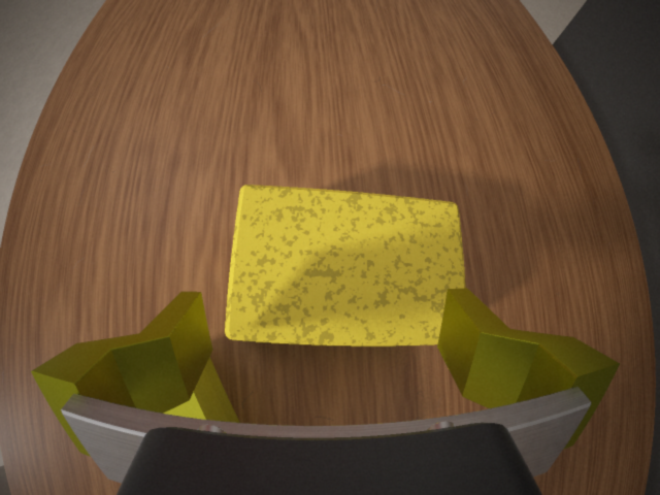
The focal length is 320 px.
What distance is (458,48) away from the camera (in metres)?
0.23

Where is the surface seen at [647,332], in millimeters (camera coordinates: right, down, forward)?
(277, 74, 176)

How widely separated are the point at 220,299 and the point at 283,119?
0.11 meters

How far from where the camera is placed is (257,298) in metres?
0.11

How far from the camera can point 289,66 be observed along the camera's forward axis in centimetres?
19.8

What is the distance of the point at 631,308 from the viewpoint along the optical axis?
180mm

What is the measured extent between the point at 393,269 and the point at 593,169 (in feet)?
0.79

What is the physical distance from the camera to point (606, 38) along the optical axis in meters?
0.33

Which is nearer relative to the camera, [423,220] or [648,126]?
[423,220]

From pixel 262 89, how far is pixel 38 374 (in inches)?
7.72

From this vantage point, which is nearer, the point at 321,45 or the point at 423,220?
the point at 423,220

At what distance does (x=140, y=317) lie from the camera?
14.2 centimetres

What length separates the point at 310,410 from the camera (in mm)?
140

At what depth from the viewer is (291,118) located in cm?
18.5

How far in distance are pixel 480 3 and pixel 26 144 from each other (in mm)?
1757

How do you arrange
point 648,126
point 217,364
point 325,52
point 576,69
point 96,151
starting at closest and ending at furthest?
point 217,364 → point 96,151 → point 325,52 → point 648,126 → point 576,69

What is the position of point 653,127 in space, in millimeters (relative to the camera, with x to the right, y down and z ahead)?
(497, -185, 289)

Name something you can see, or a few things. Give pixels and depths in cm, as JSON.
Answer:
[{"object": "sponge", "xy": [341, 267], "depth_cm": 12.2}]
